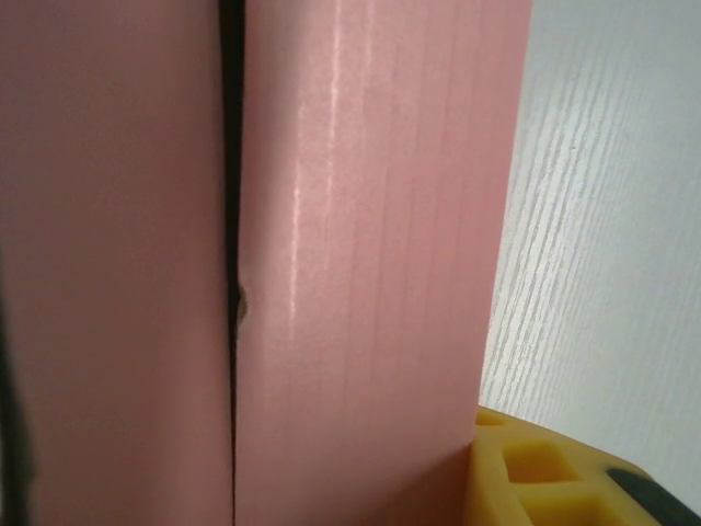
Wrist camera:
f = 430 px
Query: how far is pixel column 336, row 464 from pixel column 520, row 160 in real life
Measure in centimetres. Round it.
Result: 15cm
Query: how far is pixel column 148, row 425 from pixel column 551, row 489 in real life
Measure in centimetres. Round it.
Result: 6cm
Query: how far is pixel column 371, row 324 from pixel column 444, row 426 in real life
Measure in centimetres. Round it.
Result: 2cm
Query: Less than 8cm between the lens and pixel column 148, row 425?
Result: Yep
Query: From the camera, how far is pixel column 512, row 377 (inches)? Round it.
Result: 7in
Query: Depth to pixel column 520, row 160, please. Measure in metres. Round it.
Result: 0.17m
